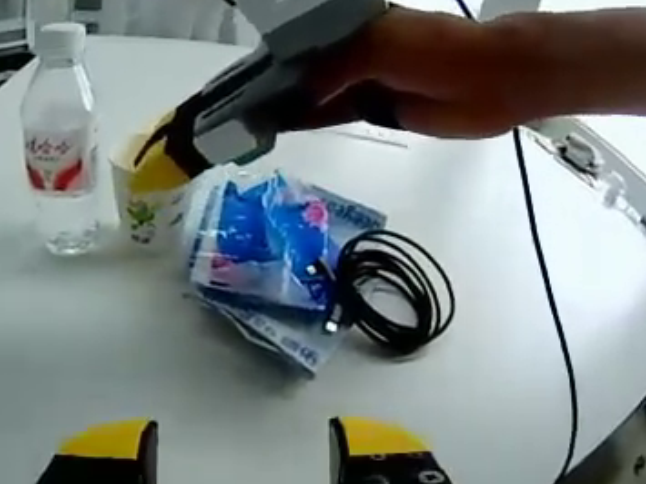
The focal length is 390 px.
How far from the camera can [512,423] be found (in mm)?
269

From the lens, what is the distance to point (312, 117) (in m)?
0.222

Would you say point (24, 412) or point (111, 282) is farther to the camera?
point (111, 282)

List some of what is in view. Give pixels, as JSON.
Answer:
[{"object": "paper cup", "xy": [150, 201]}, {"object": "water bottle", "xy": [59, 141]}]

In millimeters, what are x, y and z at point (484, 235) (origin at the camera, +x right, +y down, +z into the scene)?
(228, -10, 505)

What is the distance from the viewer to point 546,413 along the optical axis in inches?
11.32

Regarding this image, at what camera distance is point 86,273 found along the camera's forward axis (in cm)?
24.7

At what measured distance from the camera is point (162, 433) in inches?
7.20

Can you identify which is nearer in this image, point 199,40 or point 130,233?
point 130,233

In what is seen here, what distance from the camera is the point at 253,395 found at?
0.223 meters

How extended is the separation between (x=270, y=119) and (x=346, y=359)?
175 mm

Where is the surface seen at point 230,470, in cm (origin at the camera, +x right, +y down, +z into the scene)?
(-4.6, 12.6, 18.1)

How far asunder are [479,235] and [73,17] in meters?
2.936

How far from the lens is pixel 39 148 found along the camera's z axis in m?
0.191

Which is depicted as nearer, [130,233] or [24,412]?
[24,412]

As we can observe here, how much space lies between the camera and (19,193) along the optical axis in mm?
284

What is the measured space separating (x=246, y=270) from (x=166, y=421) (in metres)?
0.112

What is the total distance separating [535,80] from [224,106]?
0.154m
